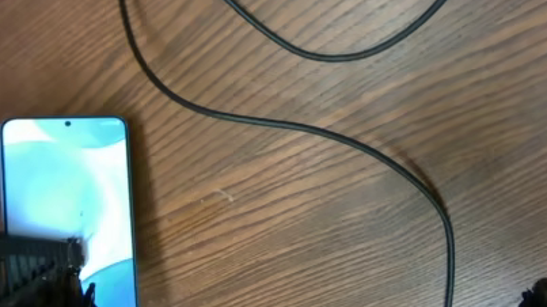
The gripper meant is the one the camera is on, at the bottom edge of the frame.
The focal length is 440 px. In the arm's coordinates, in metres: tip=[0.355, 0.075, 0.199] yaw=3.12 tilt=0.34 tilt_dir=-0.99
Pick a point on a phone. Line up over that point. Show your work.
Phone: pixel (65, 154)
Spot straight below the gripper: (375, 152)
Offset right in the picture ~ -0.213 m
Offset up in the picture ~ -0.010 m
Picture right, in the arm's axes = (cos(yaw), sin(yaw)) = (cos(3.12), sin(3.12)) = (-1.000, 0.022)
Picture up, in the arm's axes = (-sin(yaw), cos(yaw)) = (-0.022, -1.000)
Move = offset right * picture right + offset up * picture up = -0.213 * (-1.000, 0.022) + (-0.010) * (-0.022, -1.000) = (0.213, 0.005) m
Goal = tip + move = (0.355, 0.075) + (0.213, 0.005) = (0.568, 0.080) m
Length of the move = sqrt(0.213**2 + 0.005**2) = 0.213 m
Lined up before the move (within 0.02 m)? 0.213 >= 0.02, so no
